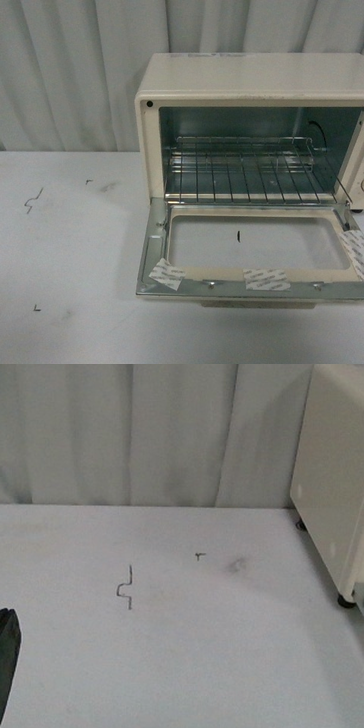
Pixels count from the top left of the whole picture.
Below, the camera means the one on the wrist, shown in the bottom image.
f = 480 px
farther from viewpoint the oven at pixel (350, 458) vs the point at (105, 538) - the point at (105, 538)
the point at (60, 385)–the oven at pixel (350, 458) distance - 31.4 cm
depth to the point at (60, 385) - 51.1 cm
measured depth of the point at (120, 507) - 62.1 cm
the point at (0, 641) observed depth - 9.1 cm
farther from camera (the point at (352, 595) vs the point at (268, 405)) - the point at (268, 405)
